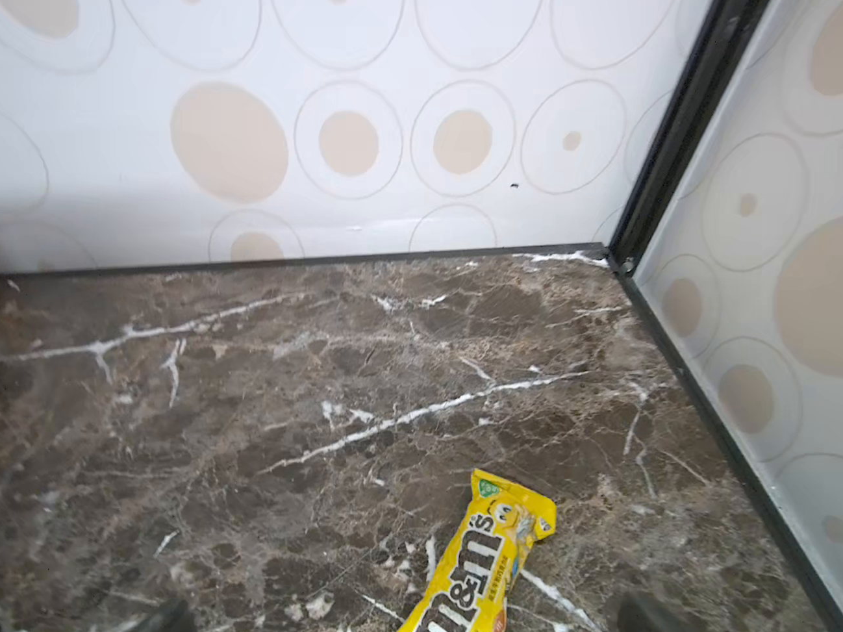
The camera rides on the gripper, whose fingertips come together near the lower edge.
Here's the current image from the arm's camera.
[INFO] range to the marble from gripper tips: 0.28 m
